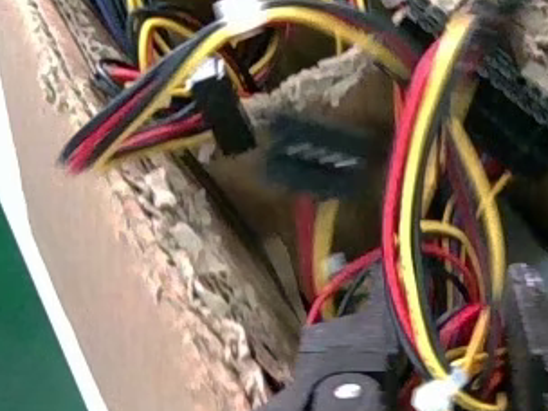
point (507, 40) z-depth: 187 mm
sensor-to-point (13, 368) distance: 1452 mm
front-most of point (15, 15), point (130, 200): point (130, 200)
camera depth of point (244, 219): 222 mm
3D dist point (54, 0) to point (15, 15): 12 mm
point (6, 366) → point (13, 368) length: 17 mm
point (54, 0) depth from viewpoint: 228 mm
